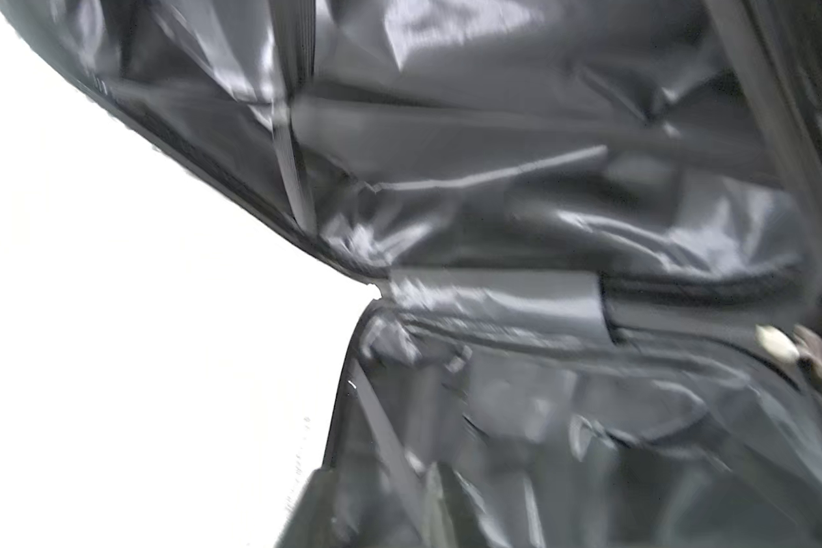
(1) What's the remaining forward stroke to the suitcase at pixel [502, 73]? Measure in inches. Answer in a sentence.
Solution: Projected onto the approach axis, the distance from the fingertips to the suitcase at pixel [502, 73] comes to 6.9 inches.
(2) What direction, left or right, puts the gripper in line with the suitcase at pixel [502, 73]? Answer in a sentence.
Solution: To bring the tool in line with the suitcase at pixel [502, 73], nudge it right.
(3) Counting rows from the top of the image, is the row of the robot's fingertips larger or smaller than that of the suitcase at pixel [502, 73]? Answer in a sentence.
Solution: The row number is larger for the robot's fingertips.
